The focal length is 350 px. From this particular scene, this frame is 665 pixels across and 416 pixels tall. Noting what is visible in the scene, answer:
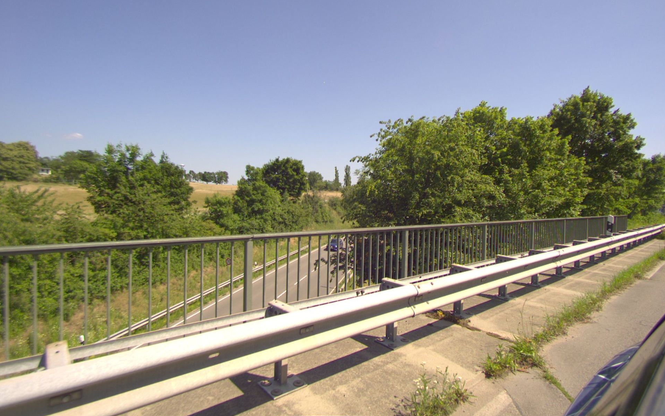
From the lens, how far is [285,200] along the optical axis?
191 ft

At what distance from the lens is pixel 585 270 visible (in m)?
7.55

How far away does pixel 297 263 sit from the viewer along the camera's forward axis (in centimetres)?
4318

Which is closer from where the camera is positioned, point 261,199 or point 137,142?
point 137,142

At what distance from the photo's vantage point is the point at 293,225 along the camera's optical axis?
57.7 metres

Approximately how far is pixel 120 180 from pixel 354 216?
22632mm

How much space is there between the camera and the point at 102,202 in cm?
2846

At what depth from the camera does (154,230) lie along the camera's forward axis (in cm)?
2657

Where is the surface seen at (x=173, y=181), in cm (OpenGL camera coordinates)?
(-1435, 228, -3101)

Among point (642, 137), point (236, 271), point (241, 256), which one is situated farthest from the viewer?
point (241, 256)

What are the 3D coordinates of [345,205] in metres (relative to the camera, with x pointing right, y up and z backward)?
(0.60, 0.10, -15.89)

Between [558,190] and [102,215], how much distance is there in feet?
101

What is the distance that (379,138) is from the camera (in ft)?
47.2

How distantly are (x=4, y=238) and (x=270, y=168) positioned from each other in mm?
44647

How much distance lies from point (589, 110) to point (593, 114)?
47 cm

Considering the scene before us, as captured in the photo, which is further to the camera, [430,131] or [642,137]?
[642,137]

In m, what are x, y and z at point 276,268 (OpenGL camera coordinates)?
(-6.33, -6.62, -39.24)

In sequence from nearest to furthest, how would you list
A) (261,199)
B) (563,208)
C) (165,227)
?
1. (563,208)
2. (165,227)
3. (261,199)

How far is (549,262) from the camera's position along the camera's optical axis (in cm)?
555

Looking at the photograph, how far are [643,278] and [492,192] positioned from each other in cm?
767

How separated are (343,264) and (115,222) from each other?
20.3m

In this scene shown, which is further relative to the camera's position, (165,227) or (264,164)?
(264,164)

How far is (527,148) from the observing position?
14932 millimetres
